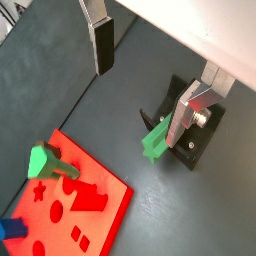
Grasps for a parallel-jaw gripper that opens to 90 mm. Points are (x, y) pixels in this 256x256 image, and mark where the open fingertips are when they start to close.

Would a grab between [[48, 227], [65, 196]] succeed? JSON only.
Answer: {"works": false, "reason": "finger_hits_object"}

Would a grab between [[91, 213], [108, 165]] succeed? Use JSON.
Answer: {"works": false, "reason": "slips"}

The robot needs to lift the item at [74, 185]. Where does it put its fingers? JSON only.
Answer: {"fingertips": [[69, 212], [84, 179]]}

